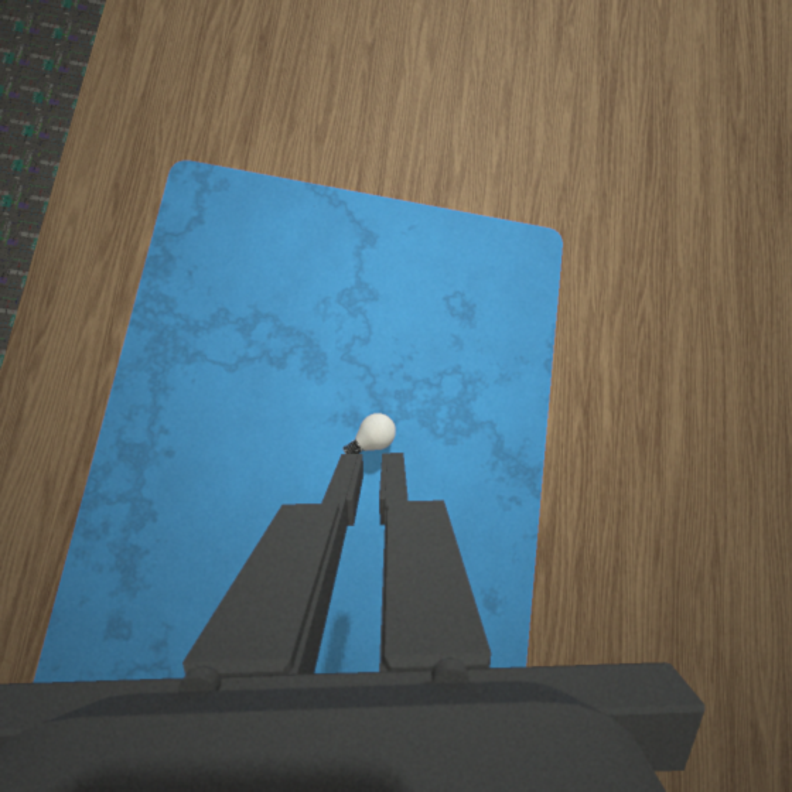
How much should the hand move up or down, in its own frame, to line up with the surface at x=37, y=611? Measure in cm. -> Down 15.8 centimeters.
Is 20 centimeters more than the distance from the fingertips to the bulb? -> Yes.
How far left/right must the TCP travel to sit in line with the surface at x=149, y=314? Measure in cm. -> Left 21.1 centimeters.
